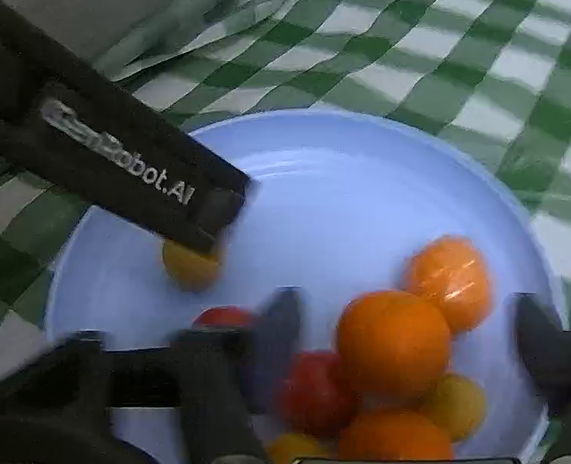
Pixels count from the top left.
Nearer to camera: point [335, 211], or point [374, 451]? Point [374, 451].
Camera-wise, point [114, 286] or point [393, 391], which is closer? Point [393, 391].
Give the depth of point [390, 87] relative to the camera. Around 11.7 inches.
What's the z-distance of point [423, 364] from the camera? Around 7.3 inches.
How far away from the viewer does point [123, 181] sit? Around 5.0 inches.
